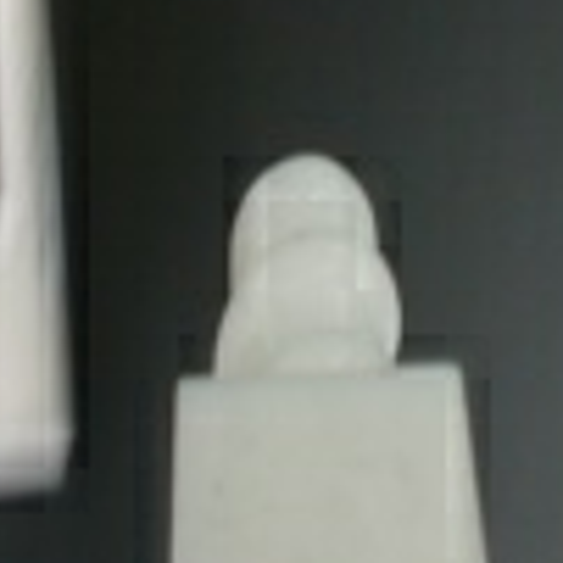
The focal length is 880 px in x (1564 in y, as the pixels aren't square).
The distance from the camera to the point at (75, 181) is 19 cm.
The real-world distance between the point at (549, 303) and the point at (554, 521) is approximately 3 cm.
Relative to the camera, the point at (554, 521) sits at a depth of 18 cm.
The distance between the camera and the point at (549, 303) comes out to 19 cm.
